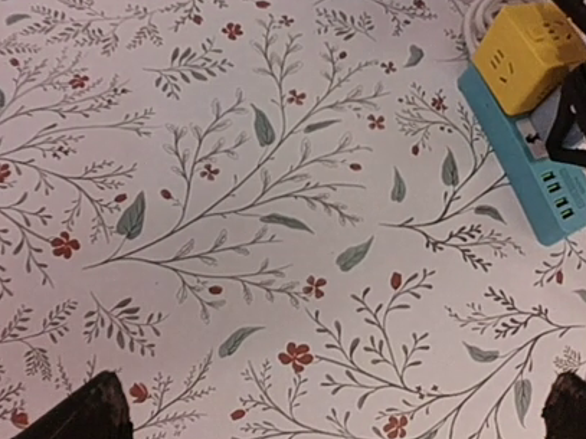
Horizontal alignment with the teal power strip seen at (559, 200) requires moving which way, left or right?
Should be right.

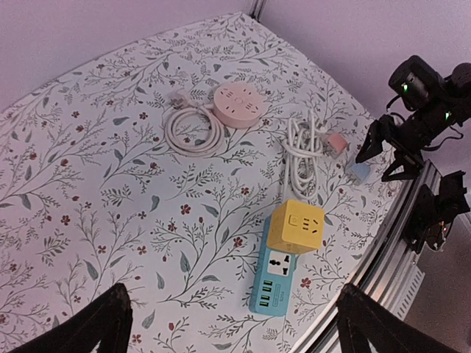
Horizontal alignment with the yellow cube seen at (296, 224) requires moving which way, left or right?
Should be right.

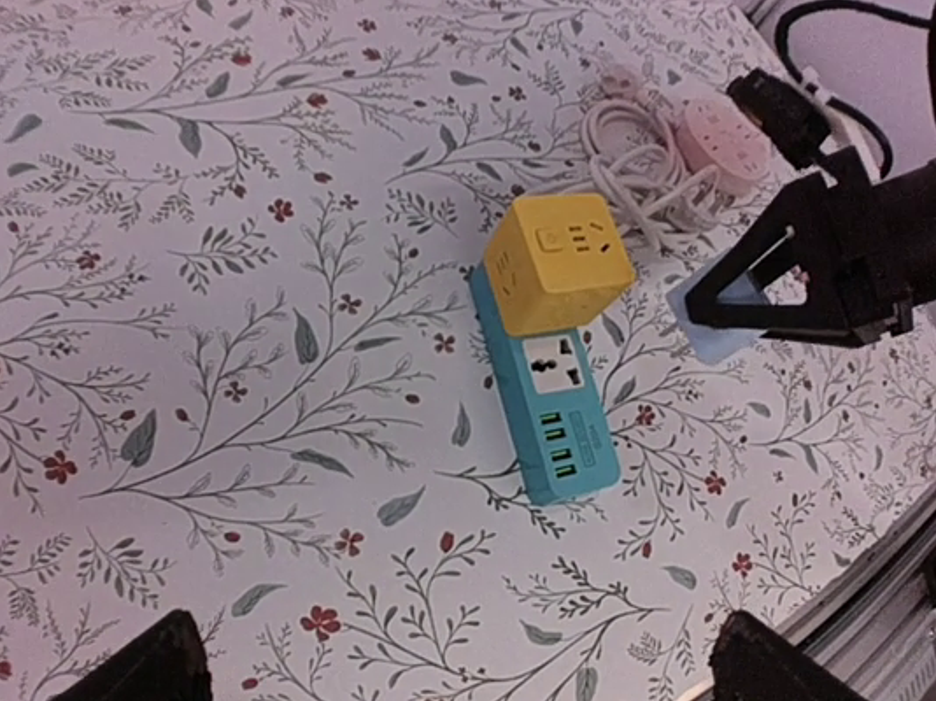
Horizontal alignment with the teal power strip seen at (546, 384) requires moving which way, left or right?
Should be right.

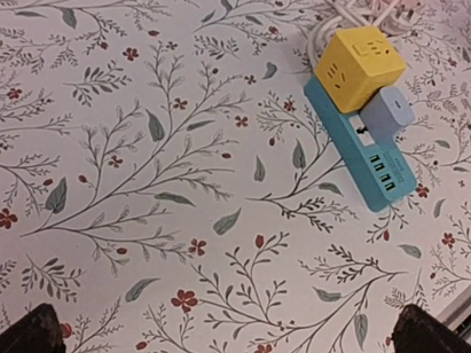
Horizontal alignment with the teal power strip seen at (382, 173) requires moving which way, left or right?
Should be right.

